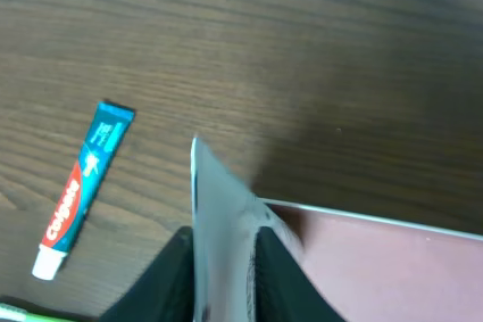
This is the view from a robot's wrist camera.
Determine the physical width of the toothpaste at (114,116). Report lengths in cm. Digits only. 2.3
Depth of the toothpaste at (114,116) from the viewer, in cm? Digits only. 31.5
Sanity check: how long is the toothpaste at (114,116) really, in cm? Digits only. 14.7
